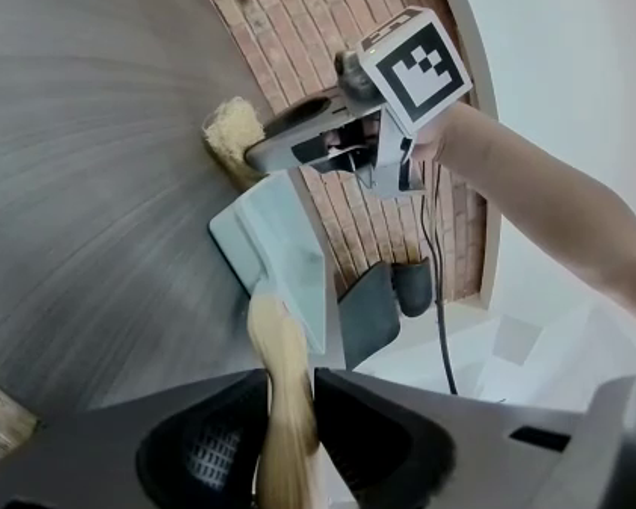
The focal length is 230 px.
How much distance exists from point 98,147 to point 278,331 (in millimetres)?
124

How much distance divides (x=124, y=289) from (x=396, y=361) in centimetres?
155.2

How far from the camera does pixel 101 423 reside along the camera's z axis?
3.4cm

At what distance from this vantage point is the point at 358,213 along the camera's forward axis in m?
0.877

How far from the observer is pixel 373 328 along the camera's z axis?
1.043 metres

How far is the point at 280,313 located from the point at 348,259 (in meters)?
0.894

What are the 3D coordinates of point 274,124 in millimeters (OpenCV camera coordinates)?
(-41, -130, 208)

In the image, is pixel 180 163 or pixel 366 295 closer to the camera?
pixel 180 163

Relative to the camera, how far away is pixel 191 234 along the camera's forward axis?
0.129 meters

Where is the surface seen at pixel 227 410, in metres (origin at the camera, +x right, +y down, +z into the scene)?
(-0.029, 0.052, 0.062)

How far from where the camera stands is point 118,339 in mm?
63

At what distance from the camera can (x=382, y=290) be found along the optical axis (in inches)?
37.18

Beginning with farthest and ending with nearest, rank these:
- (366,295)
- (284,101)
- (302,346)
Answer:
1. (366,295)
2. (284,101)
3. (302,346)

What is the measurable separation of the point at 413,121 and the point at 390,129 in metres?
0.018

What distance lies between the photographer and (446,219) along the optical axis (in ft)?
3.033

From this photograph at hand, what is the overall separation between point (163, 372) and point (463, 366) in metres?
1.793

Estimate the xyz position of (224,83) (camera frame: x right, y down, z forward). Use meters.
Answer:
(-0.136, -0.268, 0.289)

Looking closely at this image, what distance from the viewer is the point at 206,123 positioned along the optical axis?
0.633 feet

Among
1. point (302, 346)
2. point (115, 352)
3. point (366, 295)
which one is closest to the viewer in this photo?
point (115, 352)

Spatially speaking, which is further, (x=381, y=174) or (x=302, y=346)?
(x=381, y=174)

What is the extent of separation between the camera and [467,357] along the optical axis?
128.1 cm

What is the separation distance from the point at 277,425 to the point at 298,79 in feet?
2.644

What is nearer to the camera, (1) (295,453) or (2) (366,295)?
(1) (295,453)
